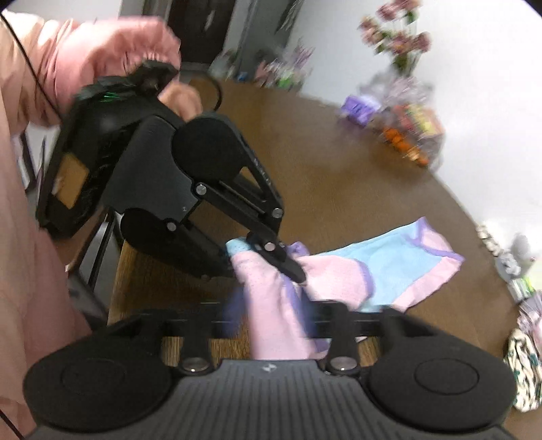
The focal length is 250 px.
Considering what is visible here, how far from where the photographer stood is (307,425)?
0.04 metres

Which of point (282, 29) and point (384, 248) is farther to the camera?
point (282, 29)

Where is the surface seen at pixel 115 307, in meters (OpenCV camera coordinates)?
(-0.137, 0.069, 0.183)

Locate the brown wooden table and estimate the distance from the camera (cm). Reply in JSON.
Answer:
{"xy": [322, 162], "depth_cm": 47.2}

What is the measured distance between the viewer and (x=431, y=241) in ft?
1.25

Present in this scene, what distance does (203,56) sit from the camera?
321.4 centimetres

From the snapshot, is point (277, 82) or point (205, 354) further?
point (277, 82)

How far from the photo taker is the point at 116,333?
63 mm

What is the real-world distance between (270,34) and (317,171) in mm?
2692

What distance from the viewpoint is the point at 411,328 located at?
0.233 ft

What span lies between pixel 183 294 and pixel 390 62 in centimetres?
128.1

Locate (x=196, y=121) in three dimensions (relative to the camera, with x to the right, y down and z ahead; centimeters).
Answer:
(-4.6, -6.5, 13.9)

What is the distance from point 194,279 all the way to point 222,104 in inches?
19.34

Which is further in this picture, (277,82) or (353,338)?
(277,82)

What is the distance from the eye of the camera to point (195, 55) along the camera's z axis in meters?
3.17

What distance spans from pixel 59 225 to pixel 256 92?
0.74 metres

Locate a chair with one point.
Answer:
(85, 271)

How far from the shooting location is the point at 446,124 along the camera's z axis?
2.163 feet

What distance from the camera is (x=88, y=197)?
121mm
